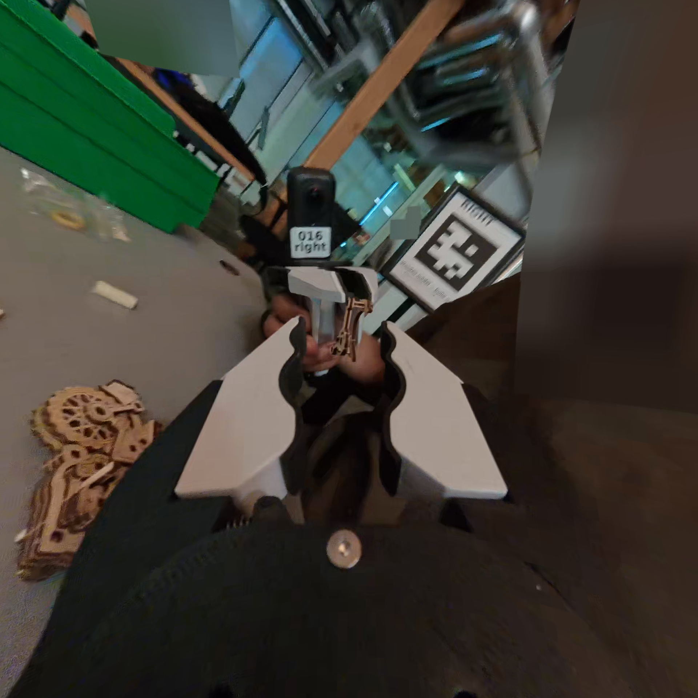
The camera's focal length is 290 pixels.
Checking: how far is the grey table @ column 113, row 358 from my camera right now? The depth is 18.5cm.
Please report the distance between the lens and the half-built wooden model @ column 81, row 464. It's about 10.6cm away.
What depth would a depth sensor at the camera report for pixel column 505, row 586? It's roughly 4.6cm from the lens.
